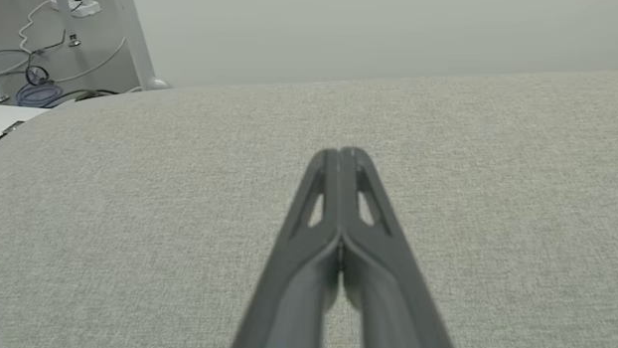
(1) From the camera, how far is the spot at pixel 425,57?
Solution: Roughly 694 millimeters from the viewpoint.
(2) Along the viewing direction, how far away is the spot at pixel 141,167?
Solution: I'd estimate 378 millimeters.
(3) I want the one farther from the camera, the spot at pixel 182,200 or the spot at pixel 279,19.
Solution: The spot at pixel 279,19.
